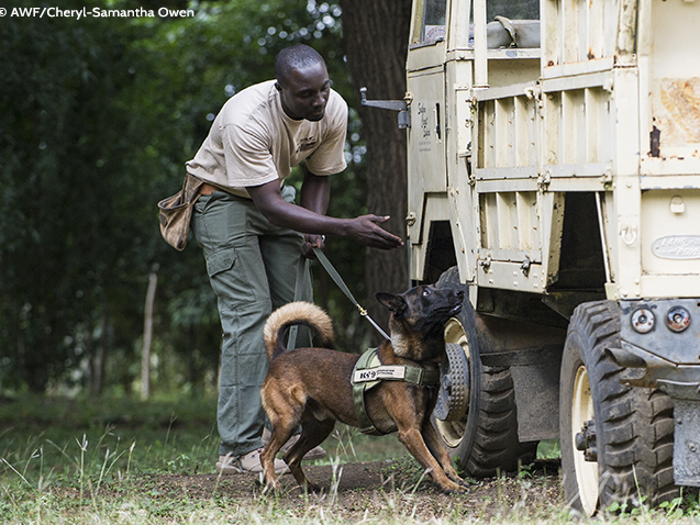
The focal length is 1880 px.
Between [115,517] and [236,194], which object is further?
[236,194]

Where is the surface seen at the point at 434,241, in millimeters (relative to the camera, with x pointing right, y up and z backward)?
(508, 129, -11297)

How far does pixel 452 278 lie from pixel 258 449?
1576 mm

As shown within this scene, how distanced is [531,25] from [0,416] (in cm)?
1176

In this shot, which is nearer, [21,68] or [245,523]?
[245,523]

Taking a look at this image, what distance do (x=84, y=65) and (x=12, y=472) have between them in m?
9.46

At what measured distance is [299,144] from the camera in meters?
11.0

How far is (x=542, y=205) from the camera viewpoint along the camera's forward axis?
7.75 metres

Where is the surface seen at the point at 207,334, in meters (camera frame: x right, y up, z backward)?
(-2.39, -1.21, -31.55)

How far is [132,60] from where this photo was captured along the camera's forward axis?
83.2 feet

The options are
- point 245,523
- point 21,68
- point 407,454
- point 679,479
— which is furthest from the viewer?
point 21,68

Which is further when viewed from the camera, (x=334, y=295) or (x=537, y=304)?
(x=334, y=295)

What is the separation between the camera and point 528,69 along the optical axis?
10359 millimetres

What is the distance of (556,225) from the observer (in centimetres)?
758

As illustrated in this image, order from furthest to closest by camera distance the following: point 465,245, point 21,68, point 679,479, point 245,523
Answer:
point 21,68 → point 465,245 → point 245,523 → point 679,479

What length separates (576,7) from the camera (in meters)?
7.51

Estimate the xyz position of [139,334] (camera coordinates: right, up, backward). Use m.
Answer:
(-3.74, -1.28, -33.41)

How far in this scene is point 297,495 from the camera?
984cm

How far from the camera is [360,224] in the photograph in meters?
9.48

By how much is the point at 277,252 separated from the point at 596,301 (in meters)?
3.94

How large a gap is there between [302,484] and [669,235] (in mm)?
3901

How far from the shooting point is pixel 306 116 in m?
10.4

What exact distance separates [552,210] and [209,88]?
16.1 metres
